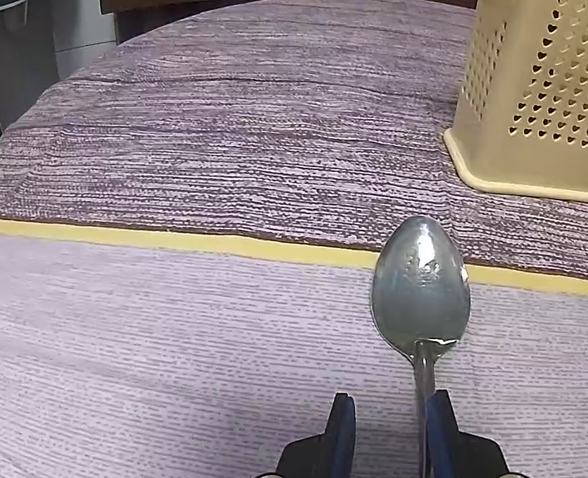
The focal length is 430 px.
The metal spoon near x=421, y=309 lies at roughly 0.139 m from the camera.
Comparing the round table near x=179, y=159 and the point at x=403, y=354, the more distant object is the round table near x=179, y=159.
From the viewpoint of this photo, the point at x=204, y=440 is 0.122 m away.
A string stretched from the round table near x=179, y=159 to the metal spoon near x=421, y=309 would measure 0.156 m.
Seen from the camera, the point at x=551, y=407 lies at a depth of 0.123 m.
The segment joining the point at x=551, y=407 and the point at x=403, y=354 has a length of 0.057 m.
Looking through the camera, the point at x=277, y=297 is about 0.162 m away.
